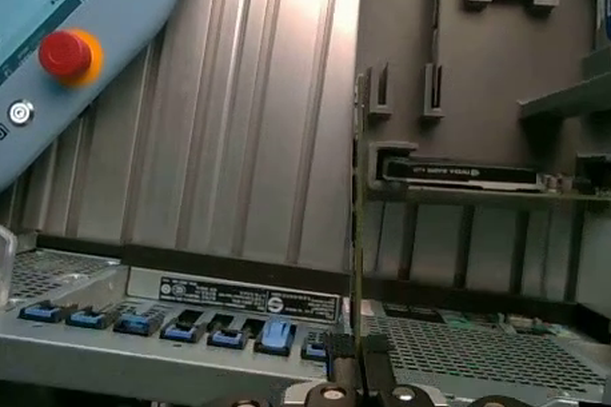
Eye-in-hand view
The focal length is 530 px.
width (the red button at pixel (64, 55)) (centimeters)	3
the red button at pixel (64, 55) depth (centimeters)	32
